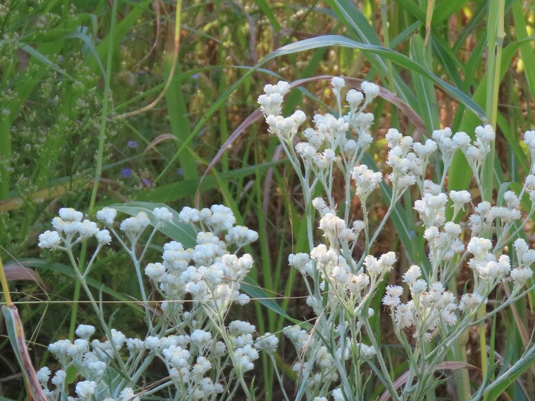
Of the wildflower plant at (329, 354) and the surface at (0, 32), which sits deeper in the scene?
the surface at (0, 32)
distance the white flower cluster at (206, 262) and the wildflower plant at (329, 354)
0.13 m
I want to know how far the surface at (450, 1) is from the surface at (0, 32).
0.39 m
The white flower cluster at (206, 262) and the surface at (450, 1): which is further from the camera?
the surface at (450, 1)
